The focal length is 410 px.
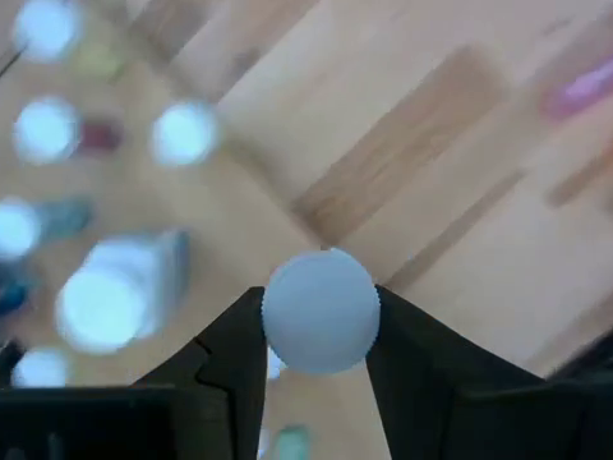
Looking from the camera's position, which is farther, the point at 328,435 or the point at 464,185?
the point at 464,185

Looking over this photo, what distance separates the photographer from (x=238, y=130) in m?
0.291

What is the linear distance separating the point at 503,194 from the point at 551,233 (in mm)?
46

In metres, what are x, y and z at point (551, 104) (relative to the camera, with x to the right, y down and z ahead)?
(0.167, -0.086, 0.297)

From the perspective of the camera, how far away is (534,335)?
1.067 feet

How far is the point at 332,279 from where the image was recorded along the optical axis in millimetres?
90

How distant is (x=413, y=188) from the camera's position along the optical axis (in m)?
0.303

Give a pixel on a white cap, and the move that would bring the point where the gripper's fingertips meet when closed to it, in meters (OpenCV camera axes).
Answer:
(322, 311), offset (0.002, -0.003, -0.021)

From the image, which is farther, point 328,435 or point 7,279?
point 328,435

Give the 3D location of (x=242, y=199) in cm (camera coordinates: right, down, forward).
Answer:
(-4.0, -1.8, 25.4)

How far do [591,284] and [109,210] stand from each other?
0.345m

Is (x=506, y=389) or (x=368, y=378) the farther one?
(x=368, y=378)

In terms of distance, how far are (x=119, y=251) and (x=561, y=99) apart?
0.987 ft

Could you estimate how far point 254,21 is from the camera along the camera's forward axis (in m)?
0.279

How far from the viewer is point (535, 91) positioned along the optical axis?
295mm

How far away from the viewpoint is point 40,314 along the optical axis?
0.844 feet

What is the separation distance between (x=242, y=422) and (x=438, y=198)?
0.266 meters

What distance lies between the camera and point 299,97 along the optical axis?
289 millimetres
